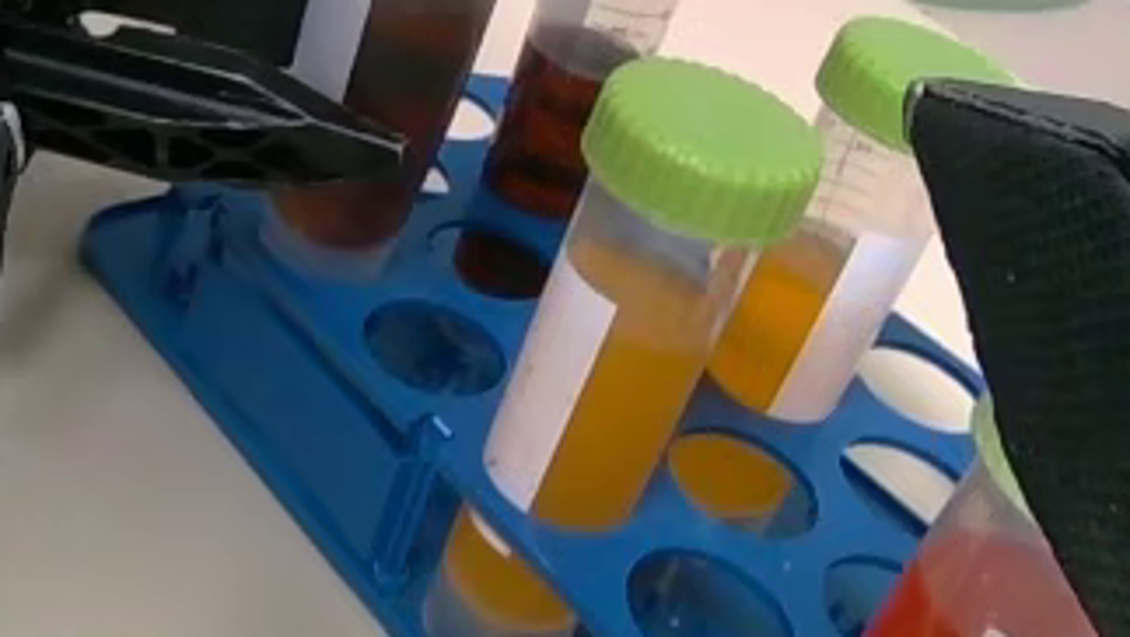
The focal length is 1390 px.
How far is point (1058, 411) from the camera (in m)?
0.08
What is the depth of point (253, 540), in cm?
26.7
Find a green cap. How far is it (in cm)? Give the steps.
Location: (694, 145)
Edge pixels: (595, 107), (807, 198)
Span in the image = √((807 − 595)² + (198 − 107)²) = 231 px
True span ≈ 3.3 cm
Distance from the camera = focal length × true span ÷ span in the image = 1390 × 3.3 ÷ 231 = 19.9 cm
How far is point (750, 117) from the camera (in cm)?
20.7
